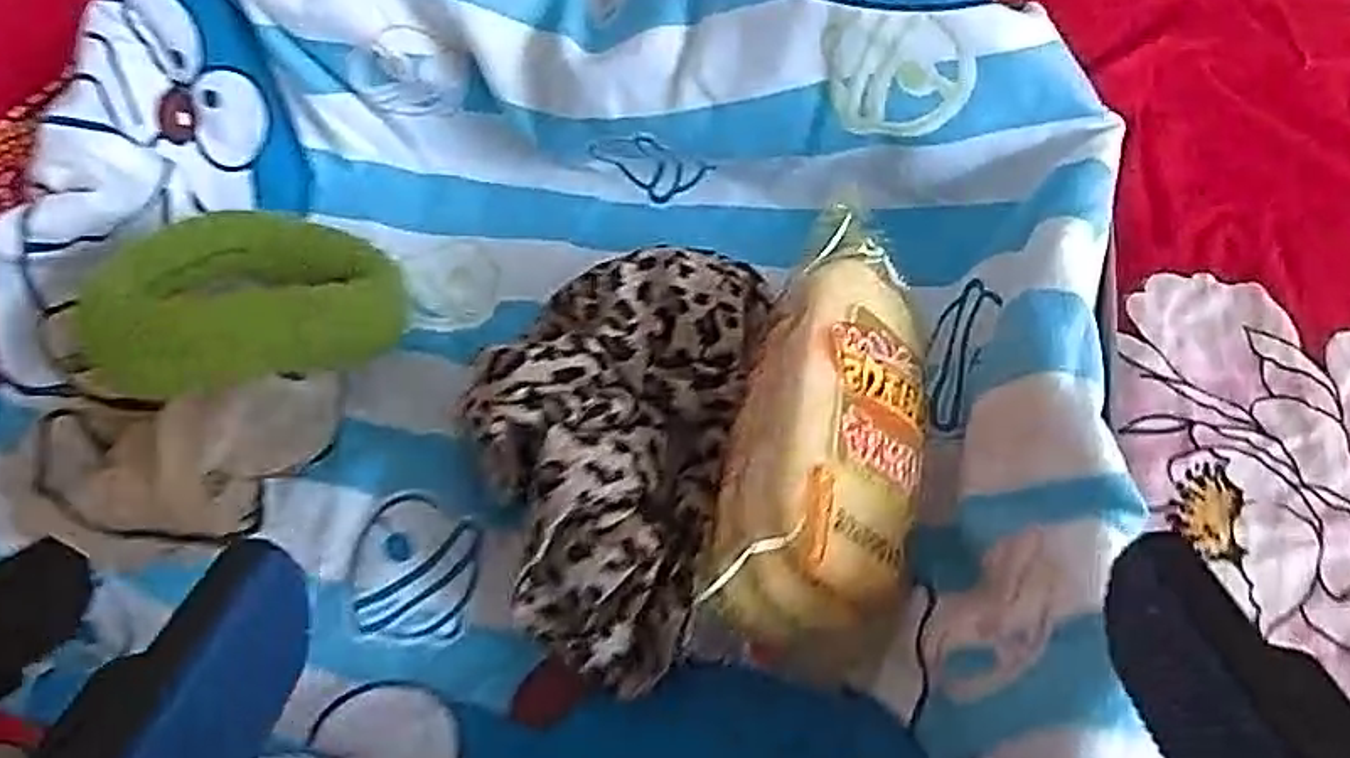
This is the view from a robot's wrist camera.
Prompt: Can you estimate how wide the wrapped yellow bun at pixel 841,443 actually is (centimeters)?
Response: 4.0

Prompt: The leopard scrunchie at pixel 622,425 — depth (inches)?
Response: 8.6

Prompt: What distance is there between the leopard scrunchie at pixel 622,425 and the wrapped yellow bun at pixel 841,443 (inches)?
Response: 1.9

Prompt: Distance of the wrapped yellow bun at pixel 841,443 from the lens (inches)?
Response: 7.8

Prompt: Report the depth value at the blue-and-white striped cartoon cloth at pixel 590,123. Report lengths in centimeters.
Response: 27.9

